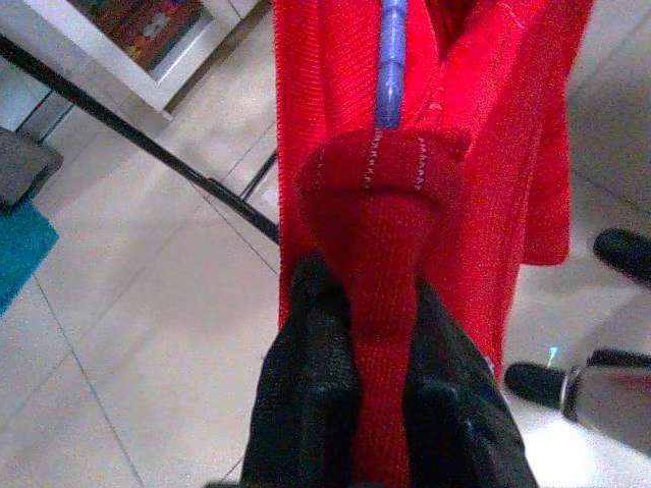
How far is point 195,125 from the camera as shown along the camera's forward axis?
3.599 ft

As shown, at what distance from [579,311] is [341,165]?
755 mm

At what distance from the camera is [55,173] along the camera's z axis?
1.222 meters

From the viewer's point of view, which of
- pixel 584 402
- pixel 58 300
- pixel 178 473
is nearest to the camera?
pixel 584 402

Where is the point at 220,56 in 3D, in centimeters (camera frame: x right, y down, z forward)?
(-29.0, -51.6, 113.4)

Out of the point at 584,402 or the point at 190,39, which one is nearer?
the point at 584,402

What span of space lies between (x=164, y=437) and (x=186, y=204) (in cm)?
53.0

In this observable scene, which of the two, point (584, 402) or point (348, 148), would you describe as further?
point (584, 402)

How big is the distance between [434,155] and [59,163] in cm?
143.7

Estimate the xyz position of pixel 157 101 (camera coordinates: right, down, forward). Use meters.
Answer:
(-0.433, -0.366, 1.058)

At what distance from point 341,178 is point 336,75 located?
0.043m

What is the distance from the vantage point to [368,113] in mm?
93

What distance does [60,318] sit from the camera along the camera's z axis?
104.2 cm

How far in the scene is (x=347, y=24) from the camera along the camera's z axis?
90 mm

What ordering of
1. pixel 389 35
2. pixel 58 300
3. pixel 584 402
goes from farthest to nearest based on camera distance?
pixel 58 300 → pixel 584 402 → pixel 389 35

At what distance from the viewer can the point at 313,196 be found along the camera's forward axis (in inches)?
2.44

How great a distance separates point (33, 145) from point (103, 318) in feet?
1.778

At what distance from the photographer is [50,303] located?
1.071 m

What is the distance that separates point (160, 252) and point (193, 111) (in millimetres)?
396

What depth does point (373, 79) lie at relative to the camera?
0.092 meters

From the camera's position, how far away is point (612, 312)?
66.3cm

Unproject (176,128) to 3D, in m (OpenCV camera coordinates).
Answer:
(-0.403, -0.311, 1.115)
